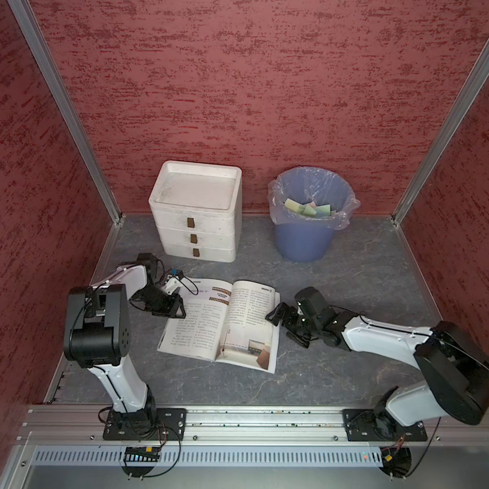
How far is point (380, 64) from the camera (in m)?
0.817
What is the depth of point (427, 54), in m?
0.804
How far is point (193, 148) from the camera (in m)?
1.027
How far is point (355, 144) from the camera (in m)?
1.010
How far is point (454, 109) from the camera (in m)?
0.905
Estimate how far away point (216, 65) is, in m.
0.818
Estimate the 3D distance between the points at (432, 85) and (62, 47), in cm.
104.3
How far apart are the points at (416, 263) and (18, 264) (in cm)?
129.7
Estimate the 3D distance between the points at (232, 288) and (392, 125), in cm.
75.0
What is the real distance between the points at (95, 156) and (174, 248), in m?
0.428
